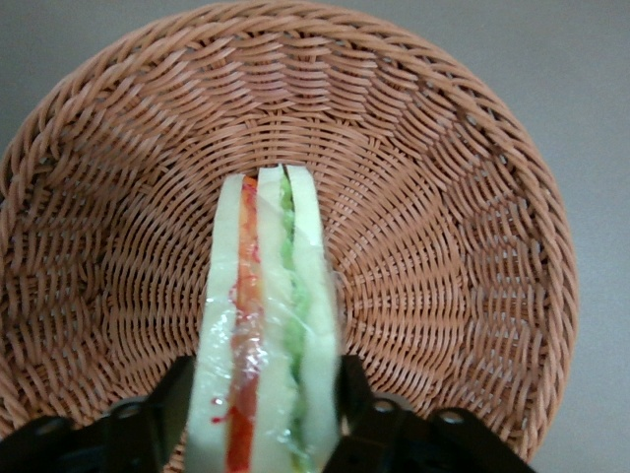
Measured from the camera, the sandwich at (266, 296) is 6 inches away.
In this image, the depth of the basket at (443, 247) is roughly 9 inches.
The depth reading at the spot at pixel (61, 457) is 4 inches.
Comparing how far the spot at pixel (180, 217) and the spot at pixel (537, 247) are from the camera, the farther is the spot at pixel (180, 217).
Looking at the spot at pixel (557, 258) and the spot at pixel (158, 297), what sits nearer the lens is the spot at pixel (557, 258).
